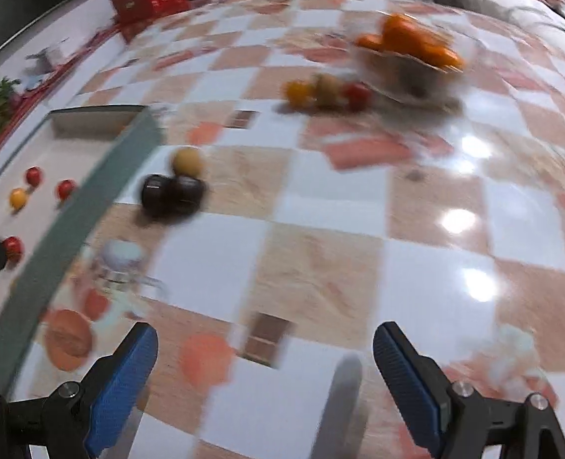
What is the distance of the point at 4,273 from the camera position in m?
0.188

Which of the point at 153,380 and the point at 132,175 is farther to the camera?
the point at 132,175

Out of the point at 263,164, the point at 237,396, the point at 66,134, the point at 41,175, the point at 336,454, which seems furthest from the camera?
the point at 66,134

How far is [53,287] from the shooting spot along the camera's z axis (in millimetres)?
172

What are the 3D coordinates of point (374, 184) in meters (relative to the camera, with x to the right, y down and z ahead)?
(0.057, -0.028, 0.183)

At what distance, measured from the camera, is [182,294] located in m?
0.162

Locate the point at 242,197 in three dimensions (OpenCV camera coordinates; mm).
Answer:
(-26, -21, 193)

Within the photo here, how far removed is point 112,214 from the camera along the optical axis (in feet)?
0.678

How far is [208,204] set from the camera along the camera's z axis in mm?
195

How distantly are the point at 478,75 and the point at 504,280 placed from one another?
0.236 metres

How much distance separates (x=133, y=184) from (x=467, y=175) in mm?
247

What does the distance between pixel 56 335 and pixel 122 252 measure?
0.256ft

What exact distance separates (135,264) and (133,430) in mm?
103

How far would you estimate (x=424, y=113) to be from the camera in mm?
215

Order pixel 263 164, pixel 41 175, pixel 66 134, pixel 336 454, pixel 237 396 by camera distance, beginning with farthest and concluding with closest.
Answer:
pixel 66 134 > pixel 41 175 > pixel 263 164 > pixel 237 396 > pixel 336 454

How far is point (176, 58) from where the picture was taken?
0.352 meters

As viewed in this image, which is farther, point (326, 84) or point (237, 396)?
point (326, 84)

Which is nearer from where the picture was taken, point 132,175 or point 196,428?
point 196,428

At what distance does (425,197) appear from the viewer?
172mm

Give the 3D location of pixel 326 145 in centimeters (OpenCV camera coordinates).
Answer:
(3.2, -5.9, 20.8)

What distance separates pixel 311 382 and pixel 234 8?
1.833 ft

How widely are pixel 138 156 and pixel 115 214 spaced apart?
0.051 m

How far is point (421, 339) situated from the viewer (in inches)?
5.08
